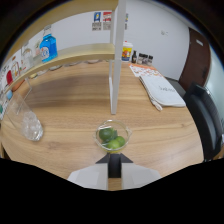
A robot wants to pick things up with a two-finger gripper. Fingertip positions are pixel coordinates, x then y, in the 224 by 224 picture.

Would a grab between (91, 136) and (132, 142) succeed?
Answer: Yes

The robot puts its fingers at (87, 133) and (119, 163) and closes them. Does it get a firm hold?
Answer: Yes

